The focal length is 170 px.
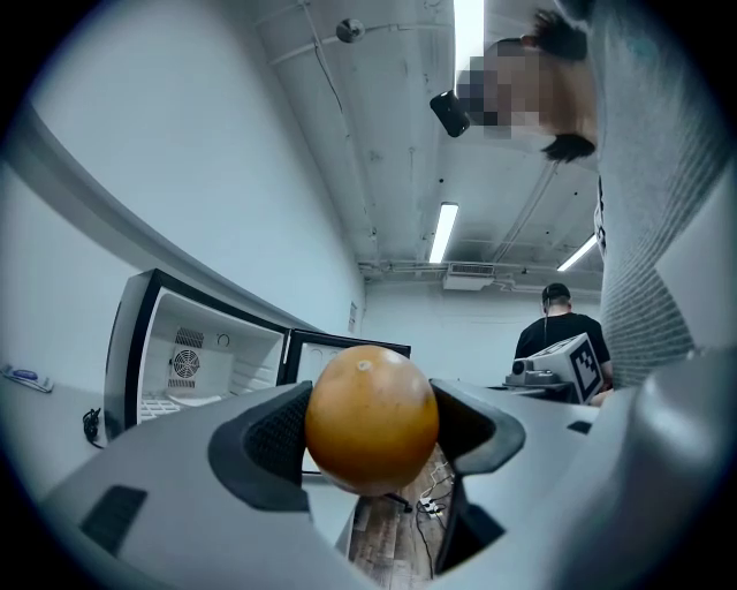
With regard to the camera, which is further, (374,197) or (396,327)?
(396,327)

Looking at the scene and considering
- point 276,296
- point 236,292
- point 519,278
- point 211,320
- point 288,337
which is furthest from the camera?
point 519,278

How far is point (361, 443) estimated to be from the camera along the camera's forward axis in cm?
6.8

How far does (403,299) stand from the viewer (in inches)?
147.76

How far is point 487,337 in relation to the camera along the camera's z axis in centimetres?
304.5

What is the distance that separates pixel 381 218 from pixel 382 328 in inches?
86.09

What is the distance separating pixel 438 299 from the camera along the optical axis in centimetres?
356.9

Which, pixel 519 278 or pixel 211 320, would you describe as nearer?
pixel 211 320

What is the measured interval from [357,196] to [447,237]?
4.480ft

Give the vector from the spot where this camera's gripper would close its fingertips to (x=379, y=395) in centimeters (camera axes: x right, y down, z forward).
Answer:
(-0.3, -0.4, -3.2)

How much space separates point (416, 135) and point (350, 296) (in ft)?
8.415

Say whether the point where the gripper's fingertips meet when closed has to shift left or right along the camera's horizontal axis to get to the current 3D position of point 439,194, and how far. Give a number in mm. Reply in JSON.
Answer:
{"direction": "right", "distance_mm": 997}

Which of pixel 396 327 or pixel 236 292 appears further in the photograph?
pixel 396 327

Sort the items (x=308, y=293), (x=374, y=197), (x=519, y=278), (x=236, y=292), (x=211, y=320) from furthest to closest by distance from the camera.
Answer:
(x=519, y=278)
(x=374, y=197)
(x=308, y=293)
(x=236, y=292)
(x=211, y=320)

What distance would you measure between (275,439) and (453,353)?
143.89 inches

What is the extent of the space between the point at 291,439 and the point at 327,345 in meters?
0.477

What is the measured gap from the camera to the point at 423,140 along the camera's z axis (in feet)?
5.188

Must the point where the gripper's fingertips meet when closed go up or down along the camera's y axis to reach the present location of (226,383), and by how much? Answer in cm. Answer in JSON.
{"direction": "down", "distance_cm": 25.6}

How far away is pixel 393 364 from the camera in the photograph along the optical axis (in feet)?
0.305

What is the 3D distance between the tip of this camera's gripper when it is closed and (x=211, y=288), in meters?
1.228

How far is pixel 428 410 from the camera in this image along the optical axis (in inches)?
3.20

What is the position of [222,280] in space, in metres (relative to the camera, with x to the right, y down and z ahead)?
(-0.922, -0.090, 0.905)

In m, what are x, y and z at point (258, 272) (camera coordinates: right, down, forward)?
(-0.815, -0.165, 1.151)

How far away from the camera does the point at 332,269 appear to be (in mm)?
2392

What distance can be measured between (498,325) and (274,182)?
4.200 m

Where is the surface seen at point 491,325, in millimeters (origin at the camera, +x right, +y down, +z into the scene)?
(2488, 628, 3100)

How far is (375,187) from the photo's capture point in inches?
87.98
